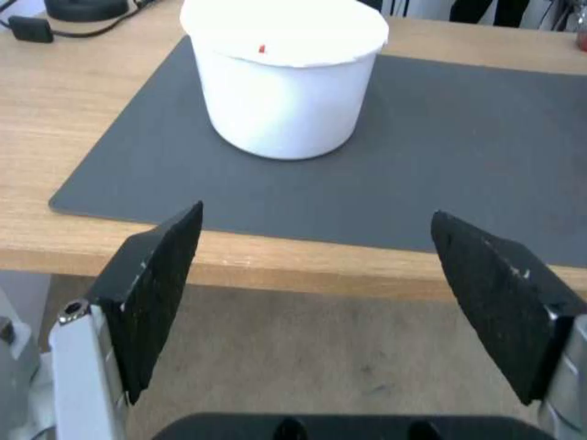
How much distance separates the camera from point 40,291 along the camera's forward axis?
108.3 cm

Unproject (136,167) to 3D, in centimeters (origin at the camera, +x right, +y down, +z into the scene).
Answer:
(-15.6, -4.2, 29.5)

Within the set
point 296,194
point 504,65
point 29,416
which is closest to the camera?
point 29,416

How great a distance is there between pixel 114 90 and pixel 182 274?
377 mm

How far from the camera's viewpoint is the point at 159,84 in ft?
1.34

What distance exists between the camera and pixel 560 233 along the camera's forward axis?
284 mm

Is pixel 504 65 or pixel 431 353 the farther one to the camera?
pixel 431 353

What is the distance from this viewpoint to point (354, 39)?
37.3 cm

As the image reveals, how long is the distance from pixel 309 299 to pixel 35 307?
38.44 inches

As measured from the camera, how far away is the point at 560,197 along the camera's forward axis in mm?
318

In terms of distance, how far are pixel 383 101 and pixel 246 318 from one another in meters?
0.84

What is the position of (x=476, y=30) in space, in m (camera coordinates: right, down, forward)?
(0.454, -0.357, 0.717)

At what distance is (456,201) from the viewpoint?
0.987 feet

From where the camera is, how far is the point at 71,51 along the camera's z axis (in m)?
0.47

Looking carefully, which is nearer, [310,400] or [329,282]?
[329,282]

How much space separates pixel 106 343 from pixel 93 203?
231mm

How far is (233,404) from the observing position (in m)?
0.91
